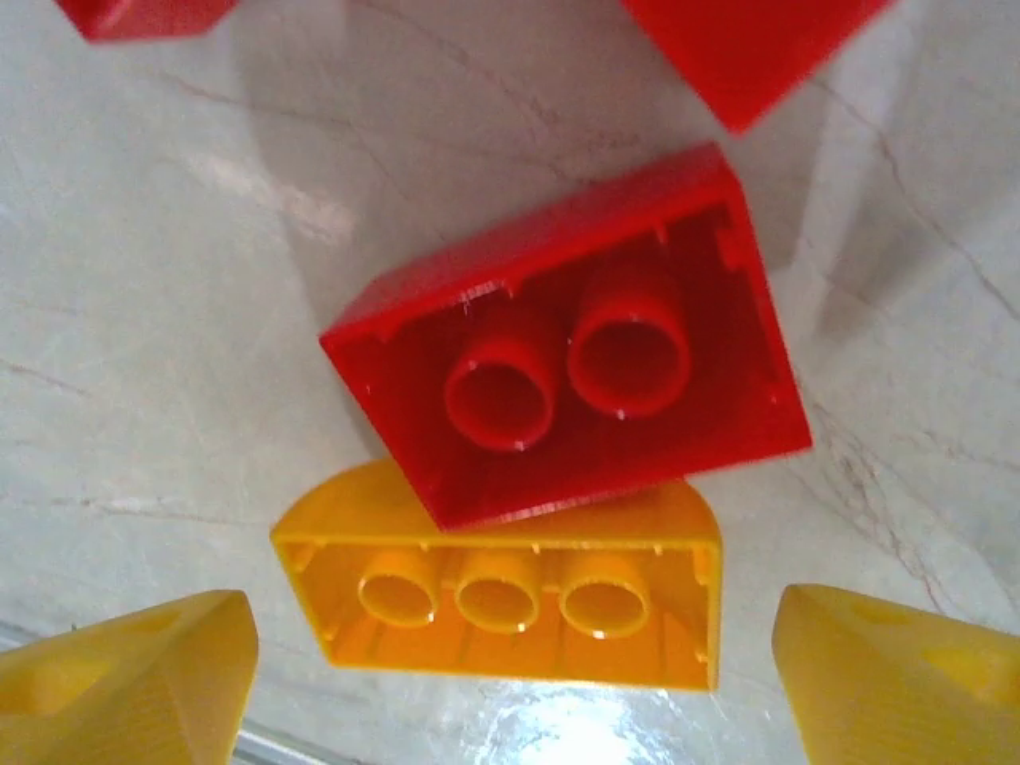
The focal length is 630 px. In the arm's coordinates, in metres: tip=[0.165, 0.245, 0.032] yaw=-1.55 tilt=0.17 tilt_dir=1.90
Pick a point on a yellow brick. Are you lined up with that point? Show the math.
Yellow brick: at (510, 598)
Spot straight below the gripper: (514, 612)
Error right in the image ≈ 0.000 m
Error up in the image ≈ 0.002 m
Image right, in the arm's axes = (cos(yaw), sin(yaw)) = (cos(-1.55), sin(-1.55)) = (0.021, -1.000)
Image up, in the arm's axes = (-sin(yaw), cos(yaw)) = (1.000, 0.021)
Move = error right × image right + error up × image up = 0.000 × (0.021, -1.000) + 0.002 × (1.000, 0.021) = (0.002, 0.000) m
Target = tip + move = (0.165, 0.245) + (0.002, 0.000) = (0.167, 0.245) m
Distance to move = √(0.002² + 0.000²) = 0.002 m
Lined up (within 0.02 m)? 0.002 < 0.02, so yes
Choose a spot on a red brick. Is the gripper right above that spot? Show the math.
Red brick: at (574, 343)
Spot straight below the gripper: (514, 612)
Error right in the image ≈ 0.008 m
Error up in the image ≈ 0.047 m
Image right, in the arm's axes = (cos(yaw), sin(yaw)) = (cos(-1.55), sin(-1.55)) = (0.021, -1.000)
Image up, in the arm's axes = (-sin(yaw), cos(yaw)) = (1.000, 0.021)
Move = error right × image right + error up × image up = 0.008 × (0.021, -1.000) + 0.047 × (1.000, 0.021) = (0.047, -0.007) m
Target = tip + move = (0.165, 0.245) + (0.047, -0.007) = (0.212, 0.238) m
Distance to move = √(0.047² + (-0.007)²) = 0.048 m
Lined up (within 0.02 m)? 0.048 ≥ 0.02, so no
